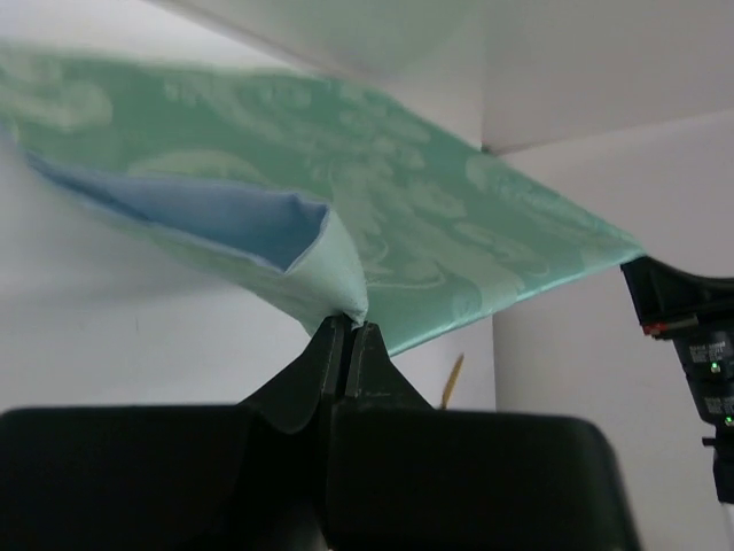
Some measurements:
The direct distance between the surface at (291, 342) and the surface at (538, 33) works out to 0.450 m.
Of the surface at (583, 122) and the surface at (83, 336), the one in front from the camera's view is the surface at (83, 336).
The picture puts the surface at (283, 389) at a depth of 0.088 m.
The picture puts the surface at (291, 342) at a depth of 0.541 m.
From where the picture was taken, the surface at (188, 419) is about 0.034 m away.
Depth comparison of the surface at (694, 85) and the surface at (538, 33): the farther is the surface at (694, 85).
